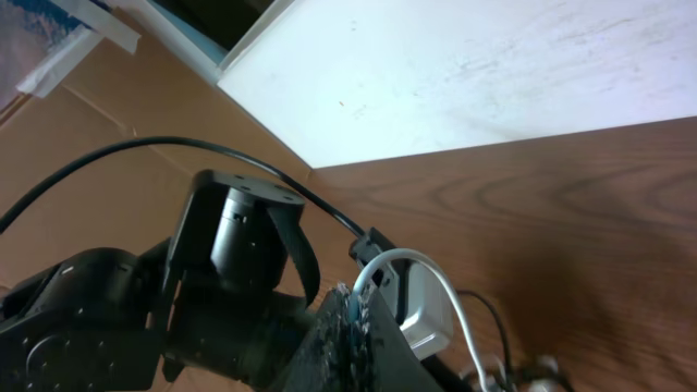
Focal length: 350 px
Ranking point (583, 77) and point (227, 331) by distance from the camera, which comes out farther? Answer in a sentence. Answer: My answer is point (583, 77).
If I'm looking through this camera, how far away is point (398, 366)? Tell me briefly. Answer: Roughly 0.061 m from the viewpoint.
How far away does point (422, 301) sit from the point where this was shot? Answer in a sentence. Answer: Its depth is about 0.174 m.
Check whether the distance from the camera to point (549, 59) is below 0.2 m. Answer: no
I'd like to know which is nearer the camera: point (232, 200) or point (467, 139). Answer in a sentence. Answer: Point (232, 200) is nearer.
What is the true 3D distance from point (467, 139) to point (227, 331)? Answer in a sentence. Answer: They're about 0.506 m apart.
